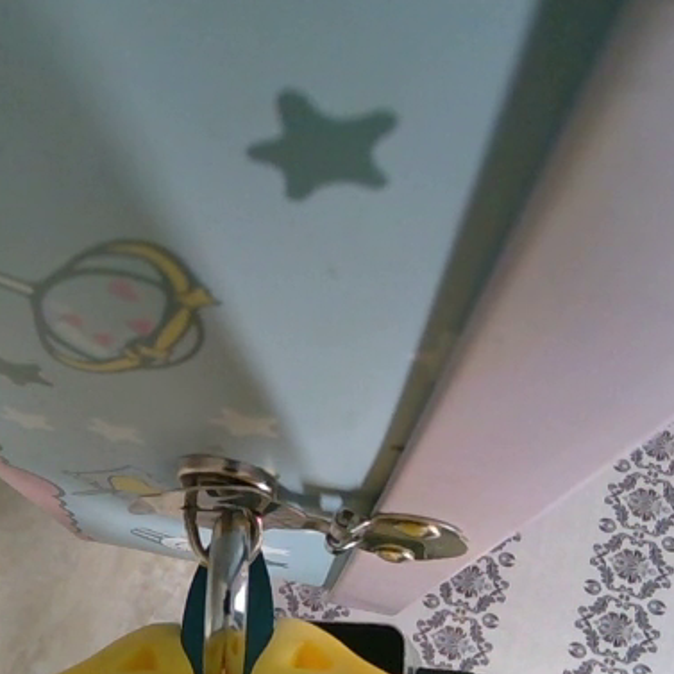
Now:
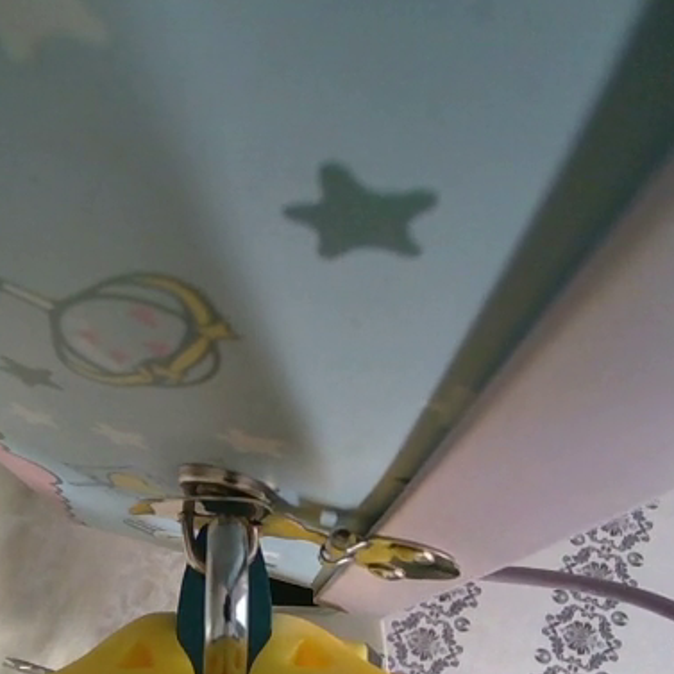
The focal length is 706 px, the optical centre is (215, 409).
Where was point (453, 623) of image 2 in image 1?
[480, 619]
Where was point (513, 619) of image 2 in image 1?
[544, 613]
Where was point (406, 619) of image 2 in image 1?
[431, 618]
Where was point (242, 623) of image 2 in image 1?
moved
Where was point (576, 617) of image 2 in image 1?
[610, 608]
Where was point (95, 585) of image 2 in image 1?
[78, 625]
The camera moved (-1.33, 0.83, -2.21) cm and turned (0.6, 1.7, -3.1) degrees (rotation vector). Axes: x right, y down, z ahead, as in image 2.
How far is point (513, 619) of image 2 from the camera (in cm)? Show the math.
In image 1: (544, 613)
Lens distortion: small
With the camera's turn undone = (544, 613) rotated by (-0.6, -1.7, 3.1) degrees = (508, 635)
Disparity in y = 635 − 619 = 16 px
Pixels from centre = 635 − 409 = 226 px
Depth = (focal length × move down − pixels from centre × move ahead) ÷ disparity = (706 × 0.83 − 226 × (-2.21)) ÷ 16 = (585.98 − (-499.46)) ÷ 16 = 1085.44 ÷ 16 = 67.8 cm
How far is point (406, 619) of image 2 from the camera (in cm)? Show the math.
In image 1: (431, 618)
Lens distortion: small
With the camera's turn undone = (431, 618) rotated by (-0.6, -1.7, 3.1) degrees = (397, 635)
Disparity in y = 635 − 619 = 16 px
Pixels from centre = 635 − 409 = 226 px
Depth = (focal length × move down − pixels from centre × move ahead) ÷ disparity = (706 × 0.83 − 226 × (-2.21)) ÷ 16 = (585.98 − (-499.46)) ÷ 16 = 1085.44 ÷ 16 = 67.8 cm
